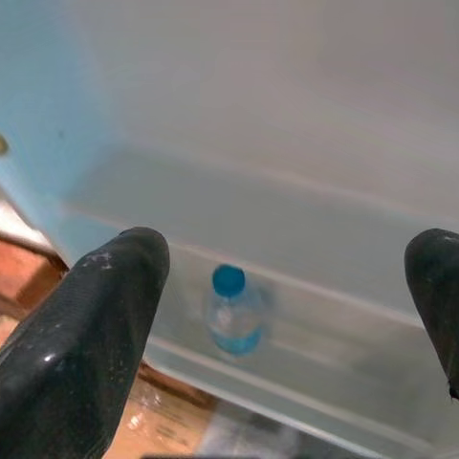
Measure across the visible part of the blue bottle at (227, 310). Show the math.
Physical size ≈ 6.5 cm
Endpoints: (207, 310), (262, 310)
Apparent size = 262 − 207 = 55 px
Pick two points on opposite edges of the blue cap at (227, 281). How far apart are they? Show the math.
Physical size ≈ 3.1 cm
Endpoints: (212, 281), (244, 281)
Apparent size = 244 − 212 = 32 px
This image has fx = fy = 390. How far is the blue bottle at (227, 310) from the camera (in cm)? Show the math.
Distance from the camera = focal length × physical size / apparent size = 390 × 6.5 / 55 = 46.1 cm
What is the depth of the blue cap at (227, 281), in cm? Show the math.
Distance from the camera = focal length × physical size / apparent size = 390 × 3.1 / 32 = 37.8 cm
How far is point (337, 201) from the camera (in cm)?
28.9
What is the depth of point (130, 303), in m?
0.08
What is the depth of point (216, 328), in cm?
46.5
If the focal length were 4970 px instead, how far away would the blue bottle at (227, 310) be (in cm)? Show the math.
Distance from the camera = focal length × physical size / apparent size = 4970 × 6.5 / 55 = 587.4 cm
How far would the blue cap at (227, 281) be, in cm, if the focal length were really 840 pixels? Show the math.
Distance from the camera = focal length × physical size / apparent size = 840 × 3.1 / 32 = 81.4 cm
